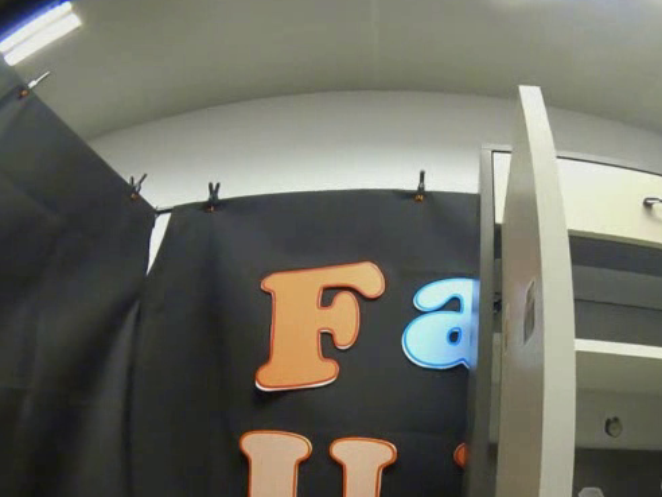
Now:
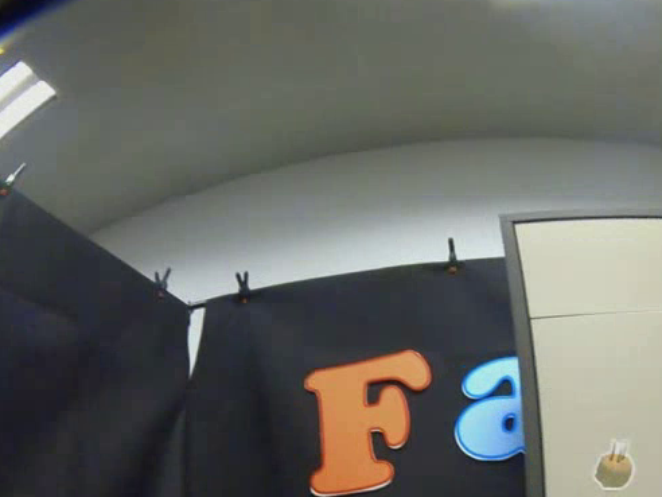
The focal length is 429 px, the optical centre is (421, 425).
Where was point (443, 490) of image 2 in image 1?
[385, 392]
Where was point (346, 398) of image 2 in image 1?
[300, 299]
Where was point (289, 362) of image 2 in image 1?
[248, 265]
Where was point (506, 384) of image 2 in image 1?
[455, 301]
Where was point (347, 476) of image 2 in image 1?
[293, 372]
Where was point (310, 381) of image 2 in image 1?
[267, 282]
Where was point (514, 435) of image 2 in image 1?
[458, 347]
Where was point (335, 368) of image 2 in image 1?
[293, 272]
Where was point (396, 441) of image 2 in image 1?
[344, 342]
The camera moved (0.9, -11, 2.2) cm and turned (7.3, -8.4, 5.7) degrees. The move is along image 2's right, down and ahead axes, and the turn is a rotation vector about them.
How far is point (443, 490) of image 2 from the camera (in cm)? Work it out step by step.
In image 1: (385, 392)
Lens distortion: too large to triangulate
Depth by eye ≈ 84.2 cm
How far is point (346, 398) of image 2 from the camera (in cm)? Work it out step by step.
In image 1: (300, 299)
Lens distortion: too large to triangulate
Depth by eye ≈ 91.8 cm
